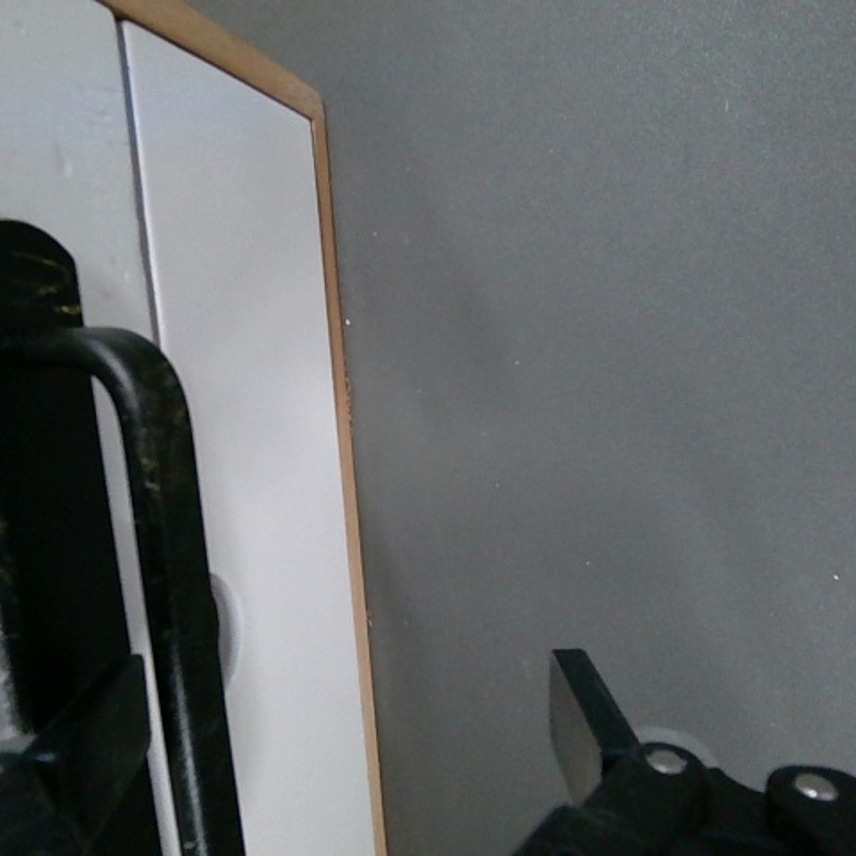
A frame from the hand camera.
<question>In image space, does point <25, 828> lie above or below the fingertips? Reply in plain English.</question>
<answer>Point <25, 828> appears below the fingertips in the photo.</answer>
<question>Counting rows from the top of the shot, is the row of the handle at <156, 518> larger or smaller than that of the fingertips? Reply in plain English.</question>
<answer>The row number is smaller for the handle at <156, 518>.</answer>
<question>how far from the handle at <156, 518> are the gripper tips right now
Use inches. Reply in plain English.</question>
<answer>Roughly 2.8 in.</answer>
